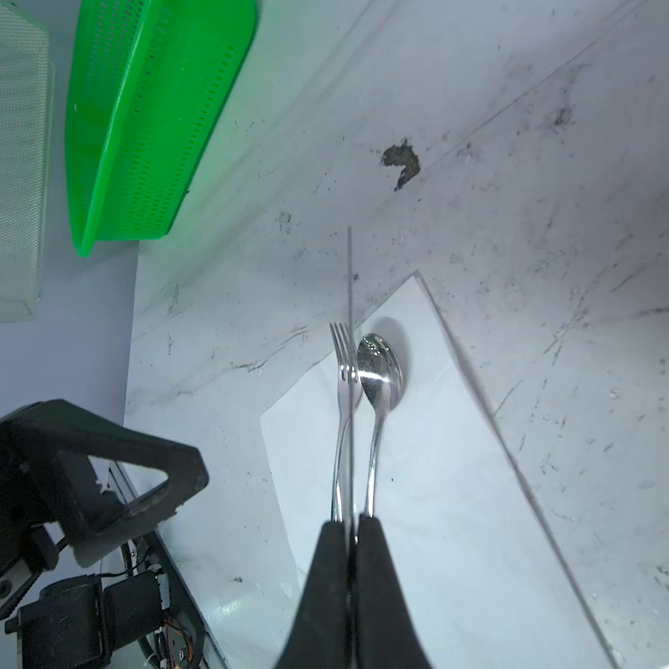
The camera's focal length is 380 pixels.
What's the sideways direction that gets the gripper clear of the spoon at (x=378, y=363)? Left
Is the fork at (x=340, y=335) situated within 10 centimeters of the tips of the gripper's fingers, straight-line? No
